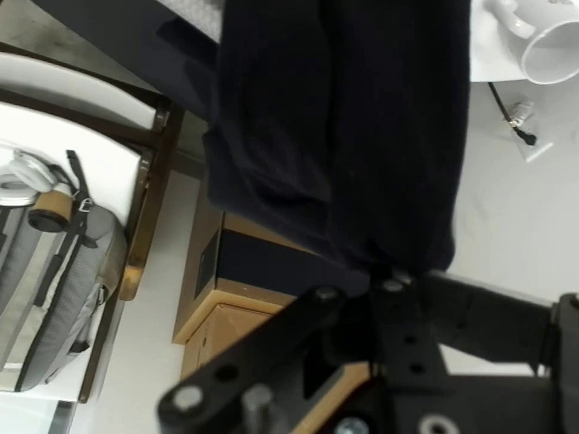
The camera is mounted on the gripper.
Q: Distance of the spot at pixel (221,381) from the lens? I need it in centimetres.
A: 8.9 centimetres
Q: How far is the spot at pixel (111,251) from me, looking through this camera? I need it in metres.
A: 1.036 metres
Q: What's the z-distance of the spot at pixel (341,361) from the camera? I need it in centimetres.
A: 12.0 centimetres
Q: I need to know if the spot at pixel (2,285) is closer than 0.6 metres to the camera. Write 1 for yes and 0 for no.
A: 0
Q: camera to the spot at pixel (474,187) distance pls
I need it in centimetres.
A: 112.4 centimetres
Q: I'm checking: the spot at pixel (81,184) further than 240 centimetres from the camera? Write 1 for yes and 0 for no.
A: 0
